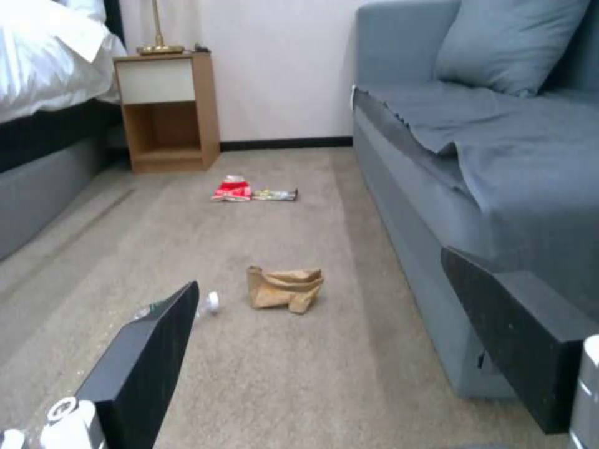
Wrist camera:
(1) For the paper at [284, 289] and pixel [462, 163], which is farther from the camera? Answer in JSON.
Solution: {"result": "paper at [284, 289]"}
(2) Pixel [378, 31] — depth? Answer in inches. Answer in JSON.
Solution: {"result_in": 59}
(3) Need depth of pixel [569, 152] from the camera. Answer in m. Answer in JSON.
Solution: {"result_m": 0.45}
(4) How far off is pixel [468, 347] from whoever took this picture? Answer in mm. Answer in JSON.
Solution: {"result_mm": 459}
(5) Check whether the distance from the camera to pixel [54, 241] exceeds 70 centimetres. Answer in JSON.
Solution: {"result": true}
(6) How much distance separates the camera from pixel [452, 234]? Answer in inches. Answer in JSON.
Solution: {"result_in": 18}
